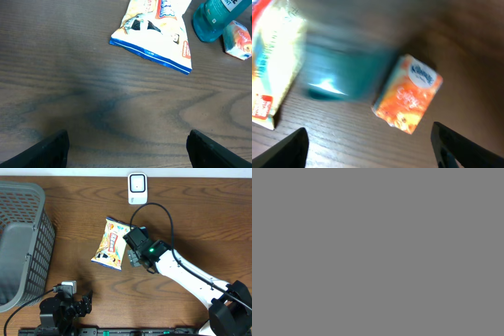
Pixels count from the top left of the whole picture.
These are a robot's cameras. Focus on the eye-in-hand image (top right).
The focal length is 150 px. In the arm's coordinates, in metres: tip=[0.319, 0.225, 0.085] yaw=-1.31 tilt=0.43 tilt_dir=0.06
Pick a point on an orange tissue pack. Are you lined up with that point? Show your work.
Orange tissue pack: at (407, 94)
Where the gripper would land: (358, 110)
Gap right in the image ≈ 0.053 m
Gap up in the image ≈ 0.022 m
Image right, in the arm's axes = (cos(yaw), sin(yaw)) = (cos(-1.31), sin(-1.31)) = (0.258, -0.966)
Image up, in the arm's axes = (-sin(yaw), cos(yaw)) = (0.966, 0.258)
Move = gap right × image right + gap up × image up = 0.053 × (0.258, -0.966) + 0.022 × (0.966, 0.258) = (0.035, -0.046) m
Goal = tip + move = (0.319, 0.225) + (0.035, -0.046) = (0.354, 0.179) m
Distance to move = √(0.035² + (-0.046)²) = 0.058 m
Lined up (within 0.02 m)? 0.058 ≥ 0.02, so no
